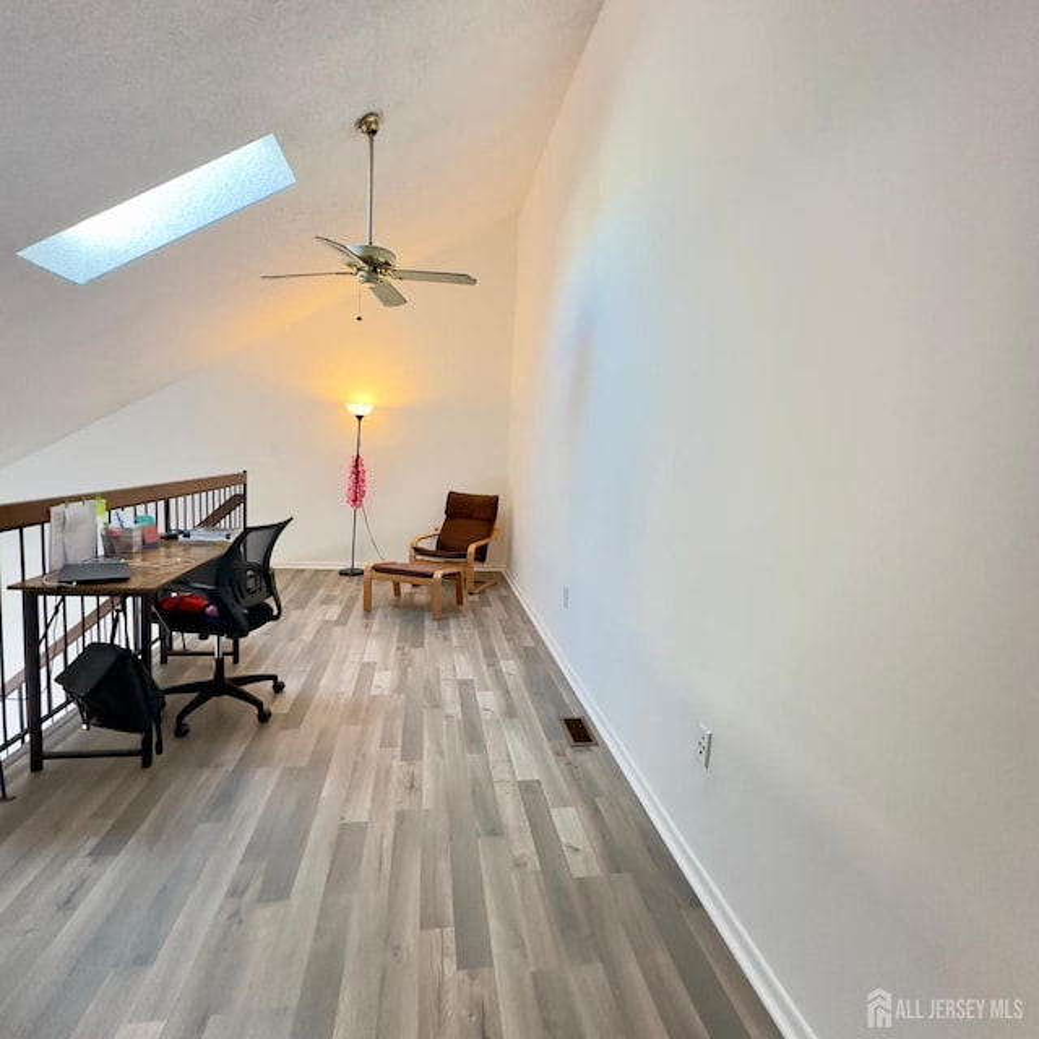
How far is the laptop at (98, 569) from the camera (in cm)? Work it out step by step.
Opposite edges: (57, 574), (130, 569)
Physical span ≈ 28.8 cm
Span in pixels = sqrt((130 - 57)^2 + (574 - 569)^2) = 73 px
Focal length ≈ 580 px
Depth = focal length * physical span / span in pixels = 580 * 28.8 / 73 = 228.8 cm
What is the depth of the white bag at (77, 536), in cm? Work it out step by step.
Opposite edges: (75, 501), (75, 563)
Physical span ≈ 26.9 cm
Span in pixels = 563 - 501 = 62 px
Depth = focal length * physical span / span in pixels = 580 * 26.9 / 62 = 251.6 cm
